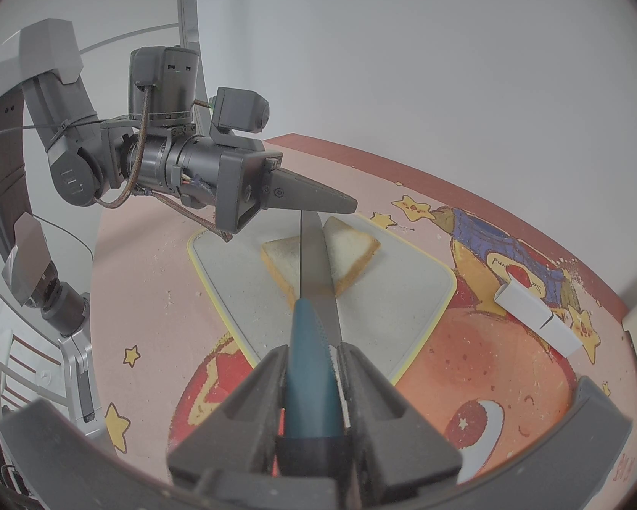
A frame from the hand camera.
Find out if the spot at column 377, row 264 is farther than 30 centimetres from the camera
No.

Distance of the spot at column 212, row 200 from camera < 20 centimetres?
Yes.

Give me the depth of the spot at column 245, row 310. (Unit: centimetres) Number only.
15.8

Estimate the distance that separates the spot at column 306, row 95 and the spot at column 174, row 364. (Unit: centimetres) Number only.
65.1

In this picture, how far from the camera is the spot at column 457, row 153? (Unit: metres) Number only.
0.300

